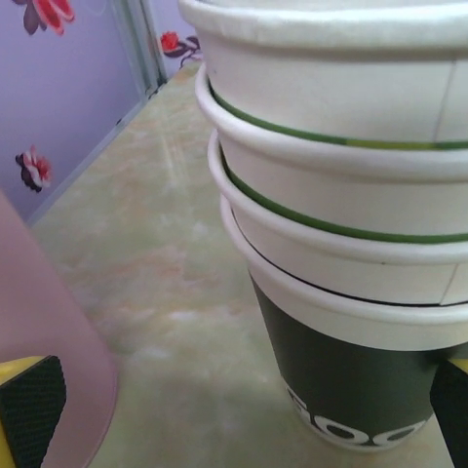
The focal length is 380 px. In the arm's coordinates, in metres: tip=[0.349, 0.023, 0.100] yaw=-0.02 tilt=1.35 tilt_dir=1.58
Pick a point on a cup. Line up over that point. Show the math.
Cup: at (357, 361)
Where the gripper would land: below the picture
Gap right in the picture ≈ 0.026 m
Gap up in the picture ≈ -0.002 m
Picture right, in the arm's axes = (cos(yaw), sin(yaw)) = (cos(-0.02), sin(-0.02)) = (1.000, -0.020)
Picture up, in the arm's axes = (-sin(yaw), cos(yaw)) = (0.020, 1.000)
Move = gap right × picture right + gap up × picture up = 0.026 × (1.000, -0.020) + (-0.002) × (0.020, 1.000) = (0.026, -0.003) m
Goal = tip + move = (0.349, 0.023) + (0.026, -0.003) = (0.375, 0.020) m
Length of the move = √(0.026² + (-0.003)²) = 0.026 m
Lined up already (within 0.02 m)? 0.026 ≥ 0.02, so no
